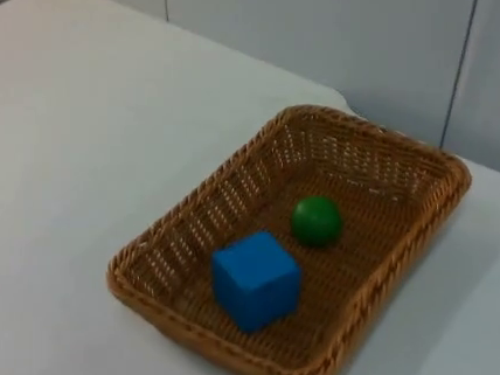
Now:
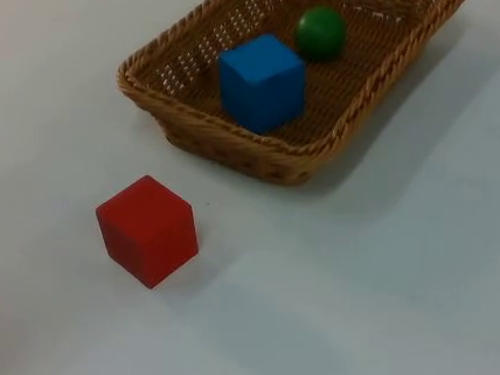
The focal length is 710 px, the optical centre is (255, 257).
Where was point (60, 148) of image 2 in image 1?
[43, 333]
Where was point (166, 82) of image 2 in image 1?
[157, 270]
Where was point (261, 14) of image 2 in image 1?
[256, 189]
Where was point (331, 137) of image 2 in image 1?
[326, 358]
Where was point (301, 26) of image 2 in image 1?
[298, 212]
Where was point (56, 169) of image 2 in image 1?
[38, 359]
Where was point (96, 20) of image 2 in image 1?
[90, 177]
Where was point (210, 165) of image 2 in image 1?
[199, 361]
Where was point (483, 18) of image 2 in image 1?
[479, 197]
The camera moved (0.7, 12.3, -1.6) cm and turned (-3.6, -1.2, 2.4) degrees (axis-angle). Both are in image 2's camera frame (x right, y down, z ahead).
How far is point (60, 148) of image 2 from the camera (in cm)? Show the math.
Match in image 1: (43, 333)
Lens distortion: small
Corrected for the turn = (43, 333) rotated by (3.6, 1.2, -2.4) degrees = (63, 296)
Disparity in y = 296 - 148 = 148 px
Pixels from centre = 296 - 257 = 39 px
Depth = (focal length * move down - pixels from centre * move ahead) / disparity = (710 * 12.3 - 39 * (-1.6)) / 148 = (8733 - (-62.4)) / 148 = 8795.4 / 148 = 59.4 cm
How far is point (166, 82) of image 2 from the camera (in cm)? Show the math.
Match in image 1: (157, 270)
Lens distortion: small
Corrected for the turn = (157, 270) rotated by (3.6, 1.2, -2.4) degrees = (172, 229)
Disparity in y = 229 - 82 = 147 px
Pixels from centre = 229 - 257 = -28 px
Depth = (focal length * move down - pixels from centre * move ahead) / disparity = (710 * 12.3 - (-28) * (-1.6)) / 147 = (8733 - 44.8) / 147 = 8688.2 / 147 = 59.1 cm
